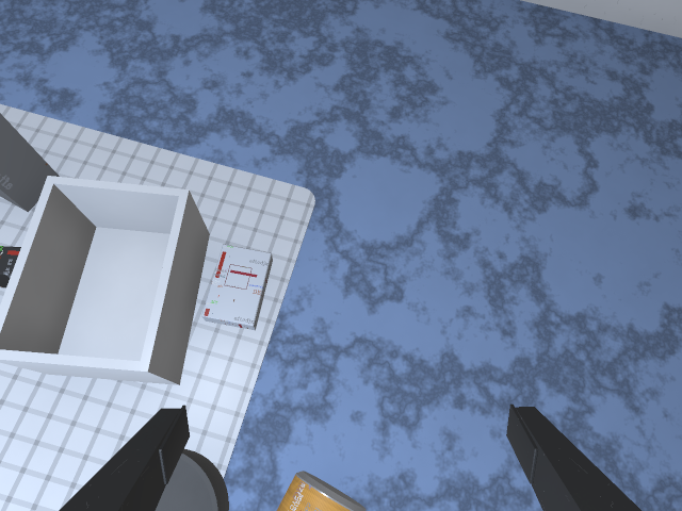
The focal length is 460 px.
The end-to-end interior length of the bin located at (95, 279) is 0.139 metres.
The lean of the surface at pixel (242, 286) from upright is 90 deg.
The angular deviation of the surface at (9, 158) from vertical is 0 deg.
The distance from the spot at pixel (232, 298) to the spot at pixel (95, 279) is 0.138 metres.
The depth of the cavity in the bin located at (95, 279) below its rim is 0.086 metres.
